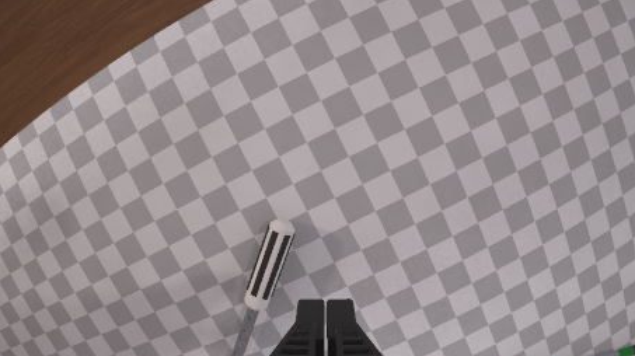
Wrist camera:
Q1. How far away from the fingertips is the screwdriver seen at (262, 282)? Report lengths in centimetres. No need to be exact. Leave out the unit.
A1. 10

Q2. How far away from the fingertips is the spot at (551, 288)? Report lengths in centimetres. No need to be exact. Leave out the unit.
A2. 18

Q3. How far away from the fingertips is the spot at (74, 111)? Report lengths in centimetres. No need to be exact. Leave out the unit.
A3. 19

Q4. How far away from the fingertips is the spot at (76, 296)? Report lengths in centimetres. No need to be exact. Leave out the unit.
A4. 20

